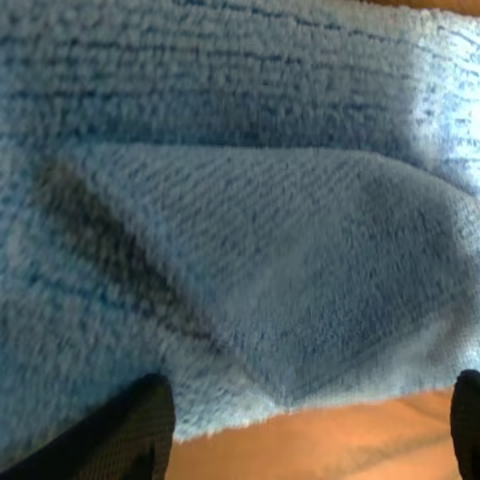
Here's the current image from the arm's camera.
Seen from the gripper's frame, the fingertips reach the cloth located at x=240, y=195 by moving one centimetre left, four centimetres up and two centimetres forward.
